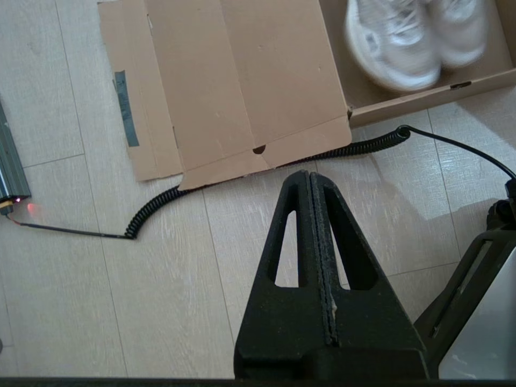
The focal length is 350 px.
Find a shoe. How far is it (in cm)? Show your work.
Location: (388, 34)
Edge pixels: (348, 45), (433, 45)
Apparent size = 433 - 348 = 85 px
Actual size ~ 12.7 cm
Distance = focal length * actual size / apparent size = 350 * 12.7 / 85 = 52.3 cm
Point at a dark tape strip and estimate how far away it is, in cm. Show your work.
Location: (121, 84)
Edge pixels: (118, 71), (133, 146)
Apparent size = sqrt((133 - 118)**2 + (146 - 71)**2) = 76 px
Actual size ~ 14.7 cm
Distance = focal length * actual size / apparent size = 350 * 14.7 / 76 = 67.7 cm
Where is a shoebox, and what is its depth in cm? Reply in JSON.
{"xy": [245, 92], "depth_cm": 59.1}
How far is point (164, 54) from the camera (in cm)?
65.1
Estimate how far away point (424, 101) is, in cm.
53.7
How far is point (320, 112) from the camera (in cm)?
52.4
